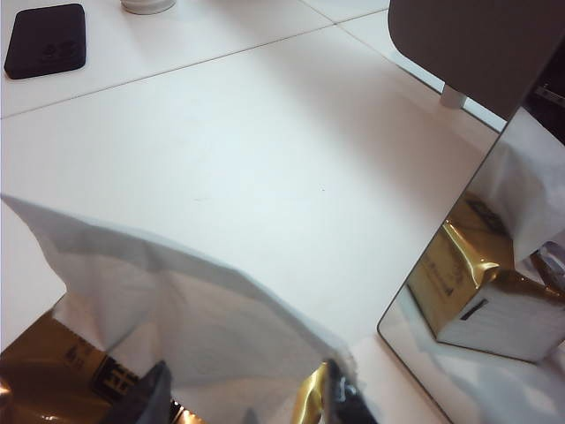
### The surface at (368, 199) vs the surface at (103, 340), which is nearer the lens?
surface at (103, 340)

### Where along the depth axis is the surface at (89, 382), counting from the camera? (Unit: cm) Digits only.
16.0

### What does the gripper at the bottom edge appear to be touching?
A package with shiny gold and white surfaces.

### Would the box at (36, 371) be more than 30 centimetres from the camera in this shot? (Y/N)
N

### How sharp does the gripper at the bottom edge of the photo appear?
The gripper appears dark and blurred.

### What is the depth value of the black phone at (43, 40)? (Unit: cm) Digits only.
45.9

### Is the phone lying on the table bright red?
No, it is black.

